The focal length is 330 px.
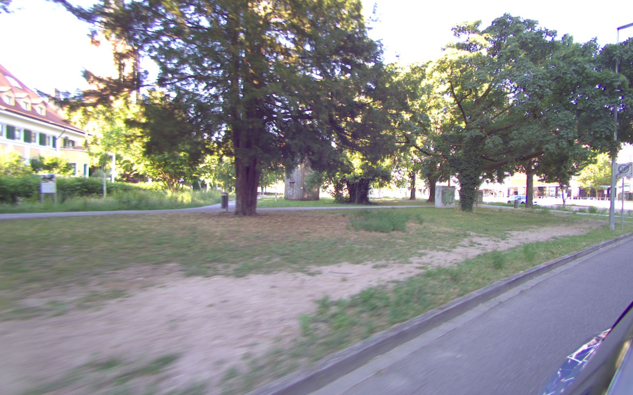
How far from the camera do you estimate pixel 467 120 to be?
63.7 ft

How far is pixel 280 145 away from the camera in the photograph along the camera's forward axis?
12385mm

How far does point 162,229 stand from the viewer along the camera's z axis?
8.54 metres

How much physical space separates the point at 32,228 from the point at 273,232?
19.5ft

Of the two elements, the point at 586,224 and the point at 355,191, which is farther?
the point at 355,191

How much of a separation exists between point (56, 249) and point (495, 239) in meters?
10.9

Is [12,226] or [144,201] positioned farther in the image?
[144,201]

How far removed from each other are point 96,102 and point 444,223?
12.9m

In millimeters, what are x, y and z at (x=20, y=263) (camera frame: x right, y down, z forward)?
(-4622, 999, 5116)

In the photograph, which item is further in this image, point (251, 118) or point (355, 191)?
point (355, 191)

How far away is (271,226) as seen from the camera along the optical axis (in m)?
9.91

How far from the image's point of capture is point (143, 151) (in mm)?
10615

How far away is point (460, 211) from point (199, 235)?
593 inches

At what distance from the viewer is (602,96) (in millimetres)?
13583

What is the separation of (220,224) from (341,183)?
21853 mm

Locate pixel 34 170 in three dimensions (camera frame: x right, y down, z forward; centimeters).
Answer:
(-2739, -252, 3172)

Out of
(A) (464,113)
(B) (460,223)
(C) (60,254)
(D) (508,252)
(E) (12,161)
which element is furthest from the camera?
(E) (12,161)

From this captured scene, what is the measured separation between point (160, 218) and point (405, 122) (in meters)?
10.1

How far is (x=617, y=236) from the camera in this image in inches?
442

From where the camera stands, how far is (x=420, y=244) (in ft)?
27.6

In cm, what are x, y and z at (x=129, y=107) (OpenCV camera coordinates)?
(-588, -272, 1027)

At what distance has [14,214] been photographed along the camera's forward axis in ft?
42.3

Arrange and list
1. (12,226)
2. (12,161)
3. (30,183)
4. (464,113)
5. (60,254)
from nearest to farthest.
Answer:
1. (60,254)
2. (12,226)
3. (30,183)
4. (464,113)
5. (12,161)
